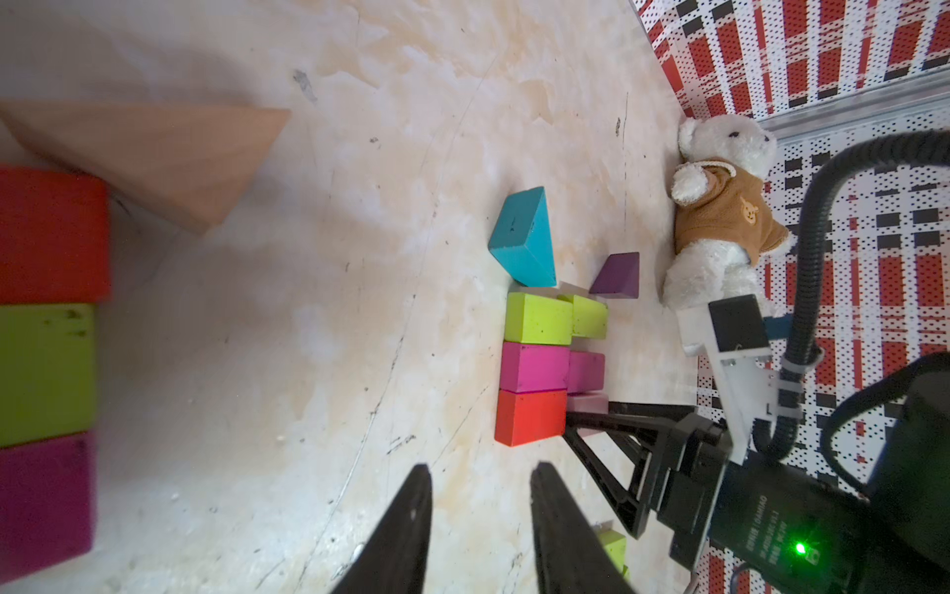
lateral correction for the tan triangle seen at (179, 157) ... left
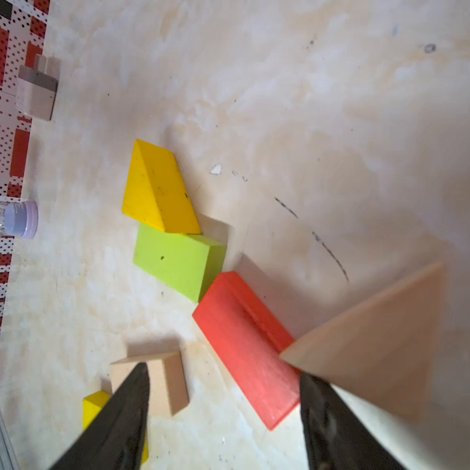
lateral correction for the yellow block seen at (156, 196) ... left
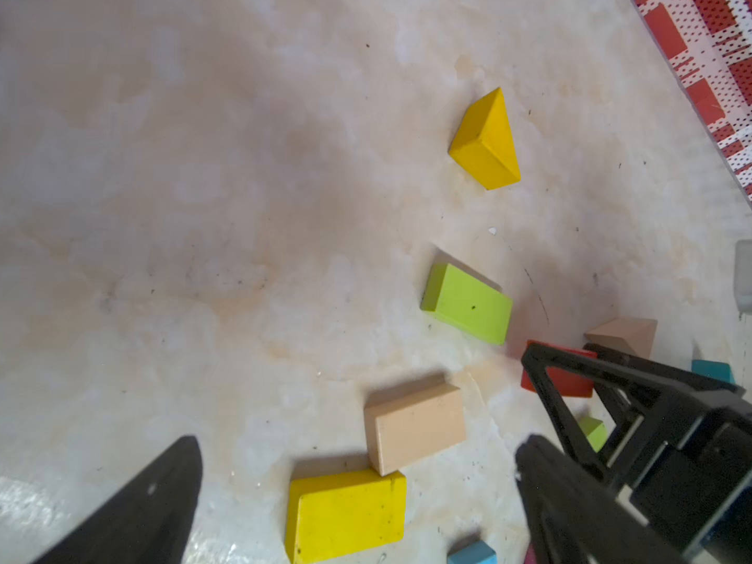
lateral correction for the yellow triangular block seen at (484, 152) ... right
